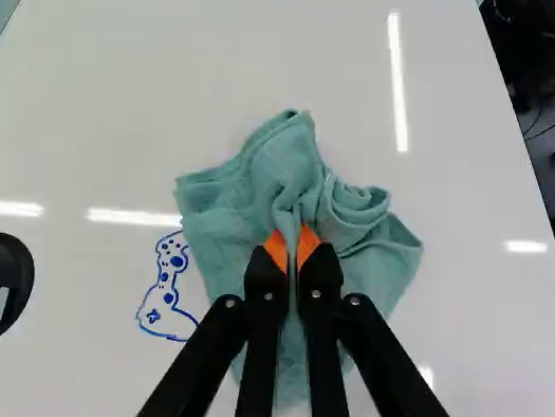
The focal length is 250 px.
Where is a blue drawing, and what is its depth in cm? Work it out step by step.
Pixel: (159, 316)
Edge pixels: (156, 242), (168, 339)
Size in the image = √((168 − 156)² + (339 − 242)²) = 98 px
Real size ≈ 7.6 cm
Distance = focal length × real size ÷ size in the image = 250 × 7.6 ÷ 98 = 19.4 cm
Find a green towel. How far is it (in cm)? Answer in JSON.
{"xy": [382, 250], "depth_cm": 19.6}
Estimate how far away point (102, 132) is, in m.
0.246
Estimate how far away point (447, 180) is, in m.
0.249
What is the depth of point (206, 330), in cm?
10.9
